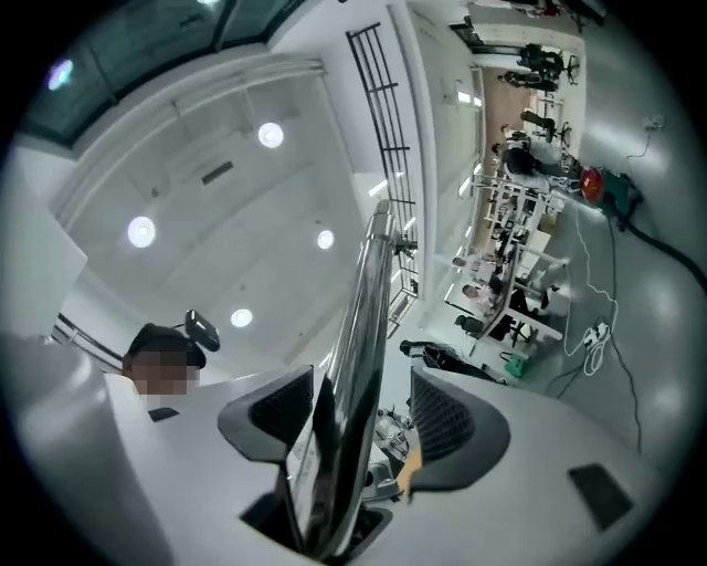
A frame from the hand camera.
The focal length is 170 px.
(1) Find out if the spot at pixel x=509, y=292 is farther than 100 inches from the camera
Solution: No
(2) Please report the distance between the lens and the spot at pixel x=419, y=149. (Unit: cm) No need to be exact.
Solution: 256
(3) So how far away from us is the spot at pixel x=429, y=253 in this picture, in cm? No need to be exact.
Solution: 458
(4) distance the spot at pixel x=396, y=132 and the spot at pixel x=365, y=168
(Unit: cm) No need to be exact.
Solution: 145
